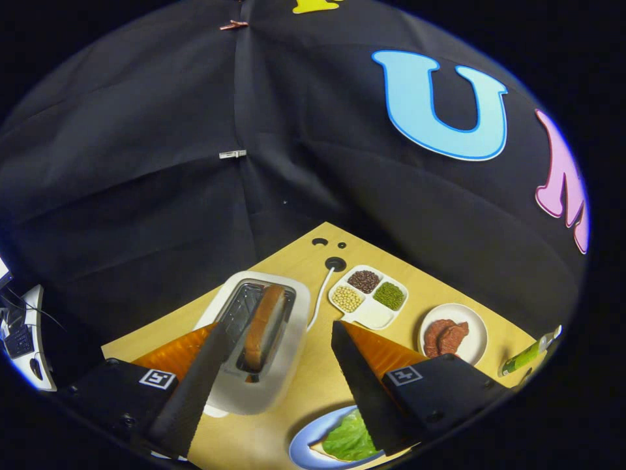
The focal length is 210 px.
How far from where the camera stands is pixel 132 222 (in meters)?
0.56

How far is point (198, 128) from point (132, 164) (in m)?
0.29

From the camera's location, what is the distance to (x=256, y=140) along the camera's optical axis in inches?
30.90

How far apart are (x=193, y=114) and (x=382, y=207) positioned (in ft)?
2.51

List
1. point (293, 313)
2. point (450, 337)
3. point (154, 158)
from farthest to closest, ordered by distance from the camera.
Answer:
point (154, 158) → point (450, 337) → point (293, 313)

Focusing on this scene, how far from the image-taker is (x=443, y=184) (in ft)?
1.47

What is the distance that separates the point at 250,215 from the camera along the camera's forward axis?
0.93 metres

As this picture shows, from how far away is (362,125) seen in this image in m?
0.51

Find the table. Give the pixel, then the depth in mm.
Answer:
(315, 386), 282 mm

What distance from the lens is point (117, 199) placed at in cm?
47.9

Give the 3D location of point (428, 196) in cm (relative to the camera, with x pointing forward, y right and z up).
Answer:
(49.1, 30.3, 11.6)

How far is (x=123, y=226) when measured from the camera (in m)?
0.53

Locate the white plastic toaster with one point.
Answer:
(276, 386)

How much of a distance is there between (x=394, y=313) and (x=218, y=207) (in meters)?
0.78

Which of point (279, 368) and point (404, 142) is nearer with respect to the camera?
point (279, 368)

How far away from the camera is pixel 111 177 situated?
1.415ft

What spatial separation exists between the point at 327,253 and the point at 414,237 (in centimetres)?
26.1

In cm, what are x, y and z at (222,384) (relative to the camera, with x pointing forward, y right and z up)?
(15.2, -8.6, -17.7)

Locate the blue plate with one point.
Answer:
(309,437)

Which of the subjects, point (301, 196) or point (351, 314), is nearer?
point (351, 314)
